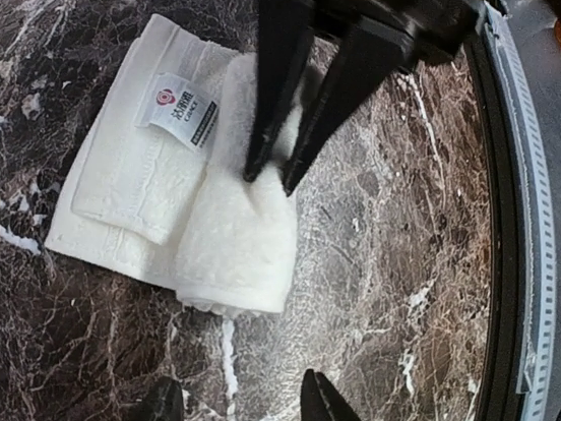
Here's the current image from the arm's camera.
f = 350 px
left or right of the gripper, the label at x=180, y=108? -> Left.
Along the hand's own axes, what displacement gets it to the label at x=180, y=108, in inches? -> 1.1 in left, 2.5 in up, 4.1 in forward.
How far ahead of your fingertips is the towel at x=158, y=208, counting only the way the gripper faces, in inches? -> 2.9 in.
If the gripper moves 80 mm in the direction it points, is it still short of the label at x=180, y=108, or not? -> Yes.
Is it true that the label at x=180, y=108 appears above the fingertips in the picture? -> Yes.
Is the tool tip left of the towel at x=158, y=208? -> No.
